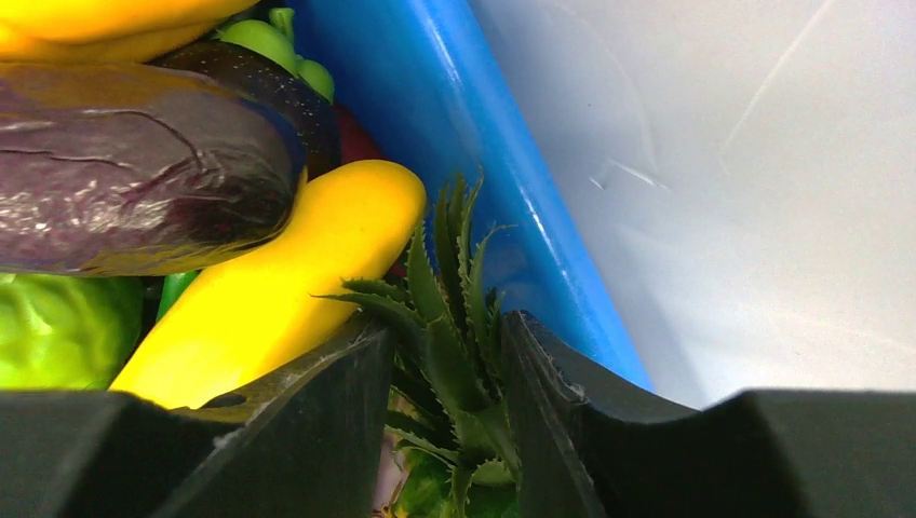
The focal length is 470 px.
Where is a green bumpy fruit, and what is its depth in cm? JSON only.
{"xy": [71, 317], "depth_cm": 11.9}
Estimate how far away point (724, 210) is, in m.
0.129
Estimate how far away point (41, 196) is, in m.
0.082
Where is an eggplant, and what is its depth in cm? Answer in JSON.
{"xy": [150, 164], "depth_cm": 8.5}
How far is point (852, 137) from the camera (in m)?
0.091
